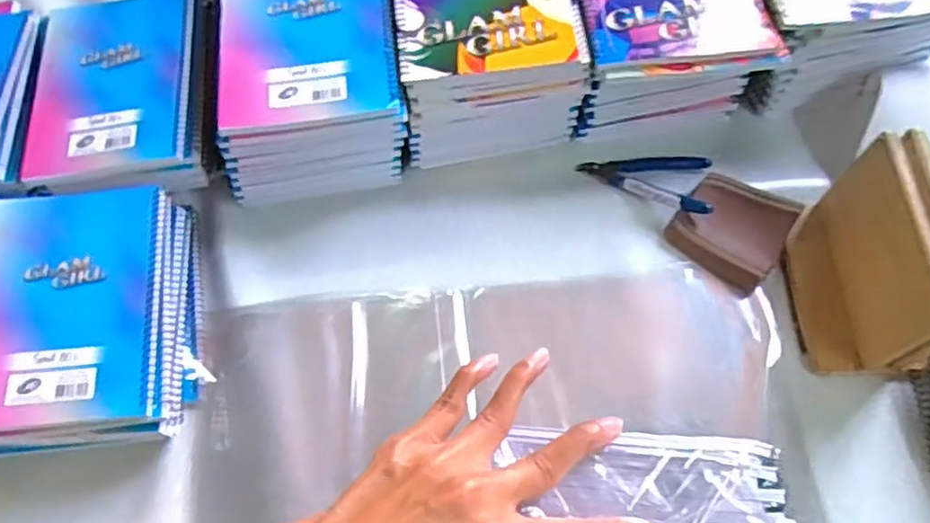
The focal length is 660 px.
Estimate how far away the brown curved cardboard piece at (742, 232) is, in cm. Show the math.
Edges: (674, 213), (777, 264)
Real span ≈ 10.2 cm
Span in pixels = √((777 - 674)² + (264 - 213)²) = 115 px
Depth = focal length · real span / span in pixels = 660 · 10.2 / 115 = 58.5 cm
